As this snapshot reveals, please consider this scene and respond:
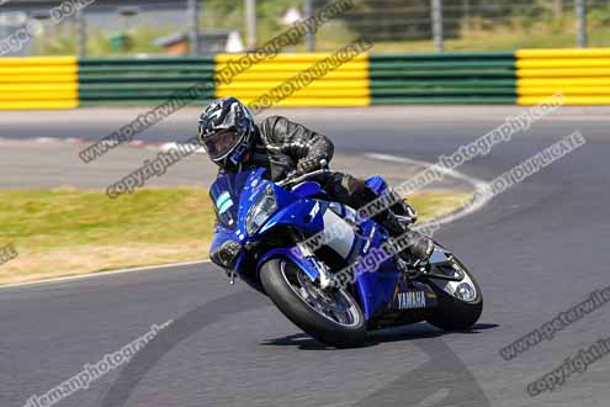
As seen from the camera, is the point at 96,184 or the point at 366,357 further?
the point at 96,184

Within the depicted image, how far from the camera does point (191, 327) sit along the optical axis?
874 centimetres

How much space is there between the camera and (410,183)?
650 inches

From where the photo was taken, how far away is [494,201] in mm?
14711

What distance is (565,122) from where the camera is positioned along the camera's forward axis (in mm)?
23096

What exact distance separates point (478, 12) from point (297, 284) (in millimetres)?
20653

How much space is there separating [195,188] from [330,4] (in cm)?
1195

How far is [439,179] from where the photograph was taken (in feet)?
55.5

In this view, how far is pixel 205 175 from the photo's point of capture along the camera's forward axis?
1802cm

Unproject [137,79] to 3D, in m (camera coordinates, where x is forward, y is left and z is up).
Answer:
(28.01, 3.15, 2.33)

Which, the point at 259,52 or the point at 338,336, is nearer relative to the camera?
the point at 338,336

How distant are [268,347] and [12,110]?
21238 millimetres

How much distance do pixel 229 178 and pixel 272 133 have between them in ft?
1.35

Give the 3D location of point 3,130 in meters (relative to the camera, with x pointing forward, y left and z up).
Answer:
(24.81, 5.03, 1.22)

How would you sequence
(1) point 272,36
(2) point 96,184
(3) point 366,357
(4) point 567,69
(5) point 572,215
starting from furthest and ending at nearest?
(1) point 272,36, (4) point 567,69, (2) point 96,184, (5) point 572,215, (3) point 366,357

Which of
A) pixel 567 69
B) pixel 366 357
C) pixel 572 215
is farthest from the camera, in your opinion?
pixel 567 69

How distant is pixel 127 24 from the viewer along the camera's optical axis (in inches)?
1576

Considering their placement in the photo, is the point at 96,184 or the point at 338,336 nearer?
the point at 338,336

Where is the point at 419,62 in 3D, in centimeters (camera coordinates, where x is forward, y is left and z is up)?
(2638, -203, 250)

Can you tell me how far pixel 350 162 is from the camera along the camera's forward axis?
18684 mm

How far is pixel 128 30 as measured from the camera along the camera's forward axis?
1697 inches

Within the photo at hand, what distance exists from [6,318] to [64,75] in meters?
19.3

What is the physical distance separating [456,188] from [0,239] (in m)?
5.07
